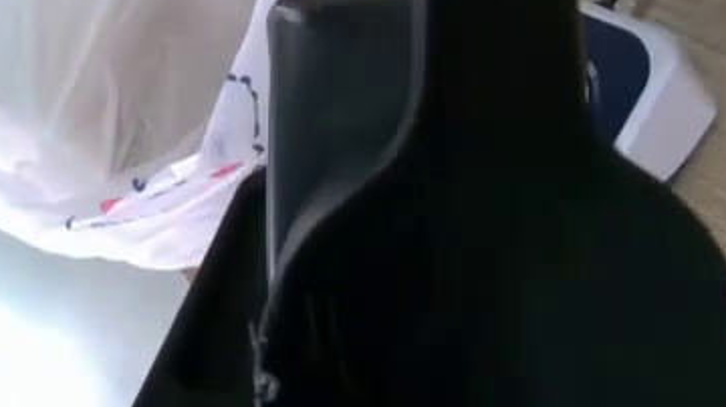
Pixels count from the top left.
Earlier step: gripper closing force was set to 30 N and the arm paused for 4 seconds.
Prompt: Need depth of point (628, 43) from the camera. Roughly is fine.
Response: 184 mm

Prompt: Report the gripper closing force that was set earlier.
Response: 30 N

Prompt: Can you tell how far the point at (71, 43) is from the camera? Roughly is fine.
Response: 362 mm

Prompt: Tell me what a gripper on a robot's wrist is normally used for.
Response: It is used for grasping, holding and moving objects.

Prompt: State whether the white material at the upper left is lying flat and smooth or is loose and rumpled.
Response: It looks loose and rumpled.

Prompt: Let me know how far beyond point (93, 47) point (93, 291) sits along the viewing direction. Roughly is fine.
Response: 1101 mm

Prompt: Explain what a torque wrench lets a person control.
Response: It lets a person control how tightly a bolt or nut is turned.

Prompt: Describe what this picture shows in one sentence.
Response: A blurry close-up shows a large black shape filling much of the view, with white fabric or plastic bearing red and dark marks at the upper left and a white and navy object at the upper right.

